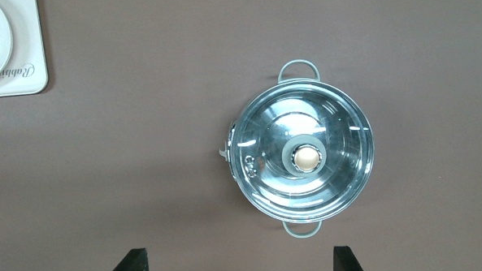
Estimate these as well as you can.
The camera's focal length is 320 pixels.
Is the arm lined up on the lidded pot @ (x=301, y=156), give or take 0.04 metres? no
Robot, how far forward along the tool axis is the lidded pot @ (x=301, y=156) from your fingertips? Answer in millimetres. approx. 308 millimetres
